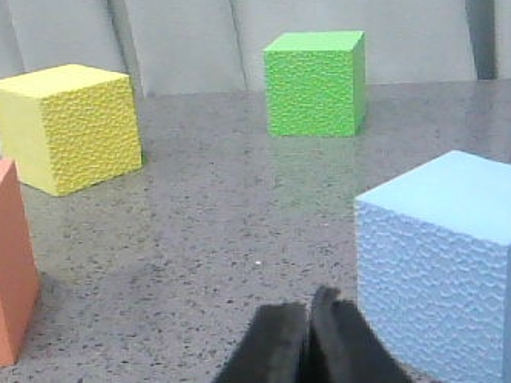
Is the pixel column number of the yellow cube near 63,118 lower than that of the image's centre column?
yes
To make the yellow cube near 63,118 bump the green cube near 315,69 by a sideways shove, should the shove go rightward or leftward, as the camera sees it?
rightward
